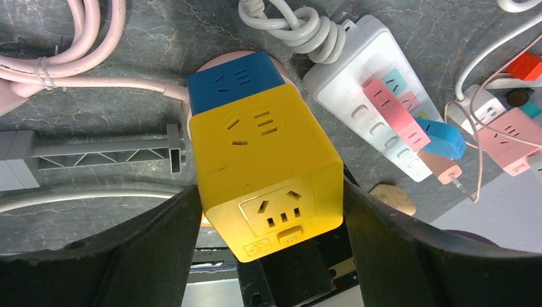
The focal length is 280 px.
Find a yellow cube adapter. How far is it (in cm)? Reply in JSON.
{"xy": [270, 162], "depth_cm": 11.7}
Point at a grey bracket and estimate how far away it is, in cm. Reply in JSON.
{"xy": [27, 157], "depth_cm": 19.7}
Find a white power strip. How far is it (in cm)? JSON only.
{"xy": [371, 60], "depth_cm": 22.6}
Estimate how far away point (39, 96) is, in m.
0.195
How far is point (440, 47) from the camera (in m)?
0.283
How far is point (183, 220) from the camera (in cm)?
11.2
